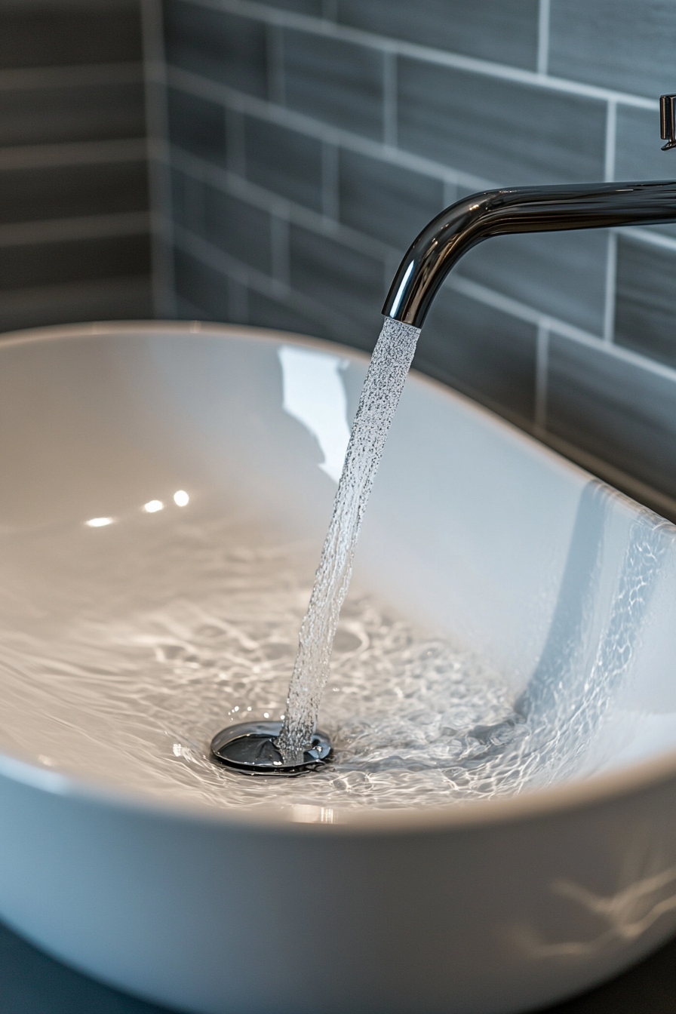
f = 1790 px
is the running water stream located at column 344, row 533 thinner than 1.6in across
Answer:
yes
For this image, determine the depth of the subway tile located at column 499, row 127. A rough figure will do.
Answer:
approximately 48in
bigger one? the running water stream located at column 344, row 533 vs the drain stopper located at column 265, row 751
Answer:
the running water stream
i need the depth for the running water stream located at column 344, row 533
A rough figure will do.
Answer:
approximately 41in
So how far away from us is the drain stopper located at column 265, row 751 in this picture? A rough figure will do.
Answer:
approximately 40in
